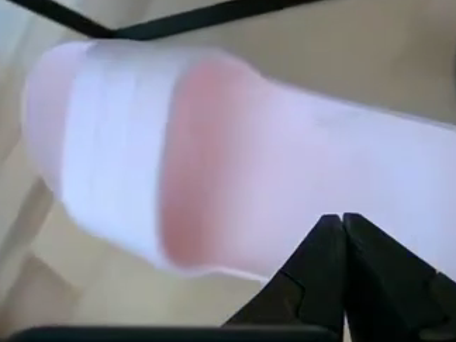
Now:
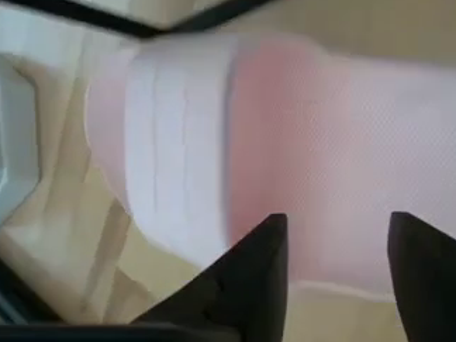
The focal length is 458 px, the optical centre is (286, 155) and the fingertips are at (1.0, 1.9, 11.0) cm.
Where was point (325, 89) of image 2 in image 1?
[253, 106]
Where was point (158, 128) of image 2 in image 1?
[102, 120]
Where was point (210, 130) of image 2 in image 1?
[156, 128]
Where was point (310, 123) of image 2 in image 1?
[236, 133]
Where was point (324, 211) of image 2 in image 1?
[239, 212]
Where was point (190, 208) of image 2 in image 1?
[123, 195]
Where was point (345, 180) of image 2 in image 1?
[260, 187]
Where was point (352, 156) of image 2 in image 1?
[268, 167]
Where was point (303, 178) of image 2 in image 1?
[225, 180]
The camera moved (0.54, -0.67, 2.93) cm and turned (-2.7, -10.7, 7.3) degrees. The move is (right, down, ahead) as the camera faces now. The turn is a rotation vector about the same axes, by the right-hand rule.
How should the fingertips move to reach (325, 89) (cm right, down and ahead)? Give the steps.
In image 1: (253, 106)
Lens distortion: small
Corrected for the turn = (253, 106) rotated by (2.7, 10.7, -7.3) degrees = (331, 83)
Disparity in x = 331 − 325 = 6 px, too small to triangulate
Depth ≈ 18.4 cm
Right of the camera = (x − centre x) × depth / focal length = (325 − 286) × 18.4 / 458 = 1.6 cm
Down from the camera = (y − centre y) × depth / focal length = (89 − 155) × 18.4 / 458 = -2.7 cm
From the fingertips = (right, down, depth) − fingertips = (1.6, -2.7, 18.4) − (1.0, 1.9, 11.0) = (0.6, -4.6, 7.4) cm
If I closed now, would that point be between the fingertips? no
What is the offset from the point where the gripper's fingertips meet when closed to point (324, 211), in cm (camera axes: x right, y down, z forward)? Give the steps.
In image 1: (239, 212)
Lens distortion: small
Corrected for the turn = (239, 212) rotated by (2.7, 10.7, -7.3) degrees = (331, 190)
Disparity in y = 190 − 211 = -21 px
Pixels from centre = 190 − 155 = 35 px
Depth = (focal length × move down − pixels from centre × move ahead) / disparity = (458 × (-0.67) − 35 × 2.93) / (-21) = (-306.86 − 102.55) / (-21) = -409.41 / (-21) = 19.5 cm
Right of the camera = (x − centre x) × depth / focal length = (324 − 286) × 19.5 / 458 = 1.6 cm
Down from the camera = (y − centre y) × depth / focal length = (211 − 155) × 19.5 / 458 = 2.4 cm
From the fingertips = (right, down, depth) − fingertips = (1.6, 2.4, 19.5) − (1.0, 1.9, 11.0) = (0.6, 0.5, 8.5) cm
If I closed now, would that point be between the fingertips? no
